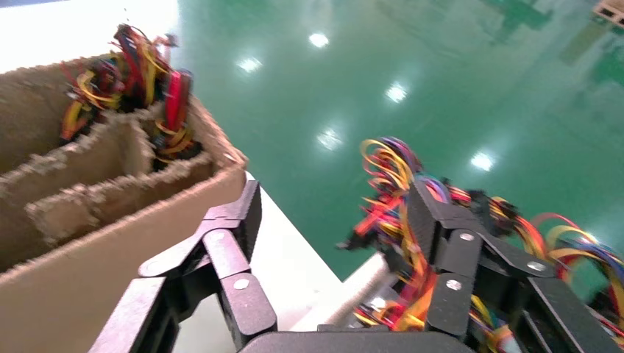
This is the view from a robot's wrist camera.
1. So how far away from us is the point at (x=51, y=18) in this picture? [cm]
Approx. 86 cm
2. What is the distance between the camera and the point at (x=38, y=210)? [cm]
Approx. 32 cm
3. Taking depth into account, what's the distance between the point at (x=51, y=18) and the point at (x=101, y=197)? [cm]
Approx. 84 cm
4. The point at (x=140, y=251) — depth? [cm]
Approx. 34 cm
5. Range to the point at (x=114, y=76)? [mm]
Approx. 396 mm
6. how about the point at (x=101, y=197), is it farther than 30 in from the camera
No
